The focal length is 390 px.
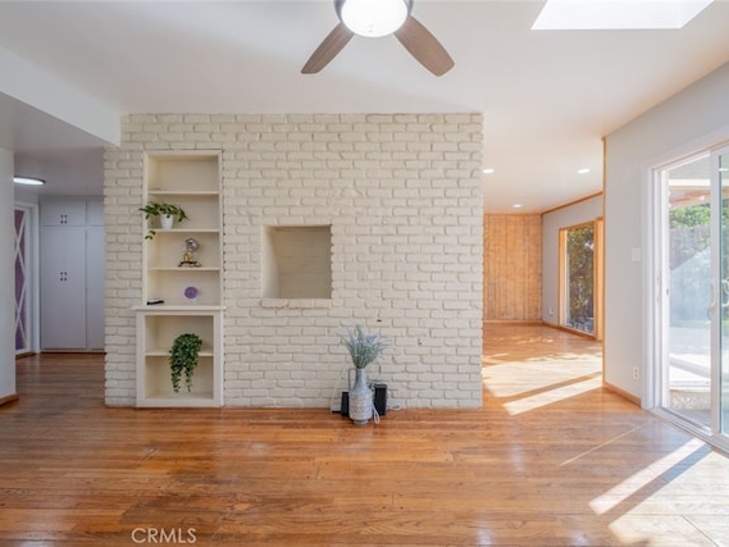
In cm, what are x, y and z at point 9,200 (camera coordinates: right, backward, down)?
(-323, -366, -67)

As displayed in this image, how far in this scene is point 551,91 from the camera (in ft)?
9.02

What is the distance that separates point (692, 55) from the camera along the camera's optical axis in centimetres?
227

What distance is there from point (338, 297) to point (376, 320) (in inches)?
14.2

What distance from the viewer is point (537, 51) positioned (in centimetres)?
225

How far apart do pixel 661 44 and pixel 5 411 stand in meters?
5.33

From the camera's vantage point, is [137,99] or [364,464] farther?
[137,99]

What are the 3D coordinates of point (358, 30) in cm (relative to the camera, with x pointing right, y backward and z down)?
(-3, -176, -109)

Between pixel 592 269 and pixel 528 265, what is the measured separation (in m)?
1.68

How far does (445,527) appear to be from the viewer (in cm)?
174

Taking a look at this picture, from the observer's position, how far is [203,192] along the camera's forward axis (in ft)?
10.9

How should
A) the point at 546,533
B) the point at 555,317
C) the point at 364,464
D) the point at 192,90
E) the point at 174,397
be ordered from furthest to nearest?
1. the point at 555,317
2. the point at 174,397
3. the point at 192,90
4. the point at 364,464
5. the point at 546,533

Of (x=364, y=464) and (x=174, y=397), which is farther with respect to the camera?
(x=174, y=397)

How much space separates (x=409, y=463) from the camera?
7.56 feet

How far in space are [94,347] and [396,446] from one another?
5.03 m

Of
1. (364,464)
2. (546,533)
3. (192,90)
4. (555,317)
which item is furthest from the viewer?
(555,317)

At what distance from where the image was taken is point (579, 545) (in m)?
1.62

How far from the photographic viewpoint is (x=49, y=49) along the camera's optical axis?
7.61ft

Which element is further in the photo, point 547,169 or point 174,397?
point 547,169

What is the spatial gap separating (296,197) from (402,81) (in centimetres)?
122

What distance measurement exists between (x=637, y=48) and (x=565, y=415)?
2543mm

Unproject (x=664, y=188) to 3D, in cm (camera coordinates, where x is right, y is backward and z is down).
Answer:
(242, -309, -68)

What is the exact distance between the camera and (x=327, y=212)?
3.24 metres
